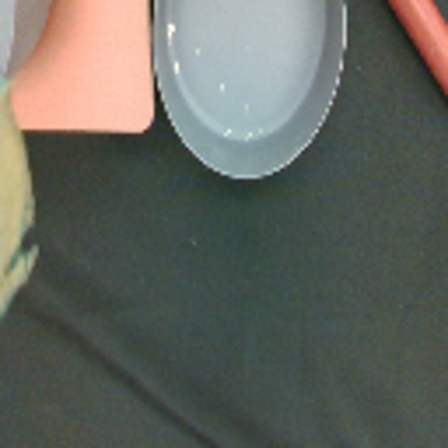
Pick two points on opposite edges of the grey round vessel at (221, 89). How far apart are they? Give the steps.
Real size ~ 12.1 cm
Opposite edges: (159, 89), (334, 89)
Size in the image = 334 - 159 = 175 px
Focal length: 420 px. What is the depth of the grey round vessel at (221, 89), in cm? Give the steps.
Depth = focal length * real size / size in the image = 420 * 12.1 / 175 = 29.0 cm
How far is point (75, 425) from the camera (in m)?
0.400
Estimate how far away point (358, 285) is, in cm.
35.9
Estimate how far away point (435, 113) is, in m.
0.314
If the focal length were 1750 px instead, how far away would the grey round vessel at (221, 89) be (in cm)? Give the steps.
Depth = focal length * real size / size in the image = 1750 * 12.1 / 175 = 121.0 cm
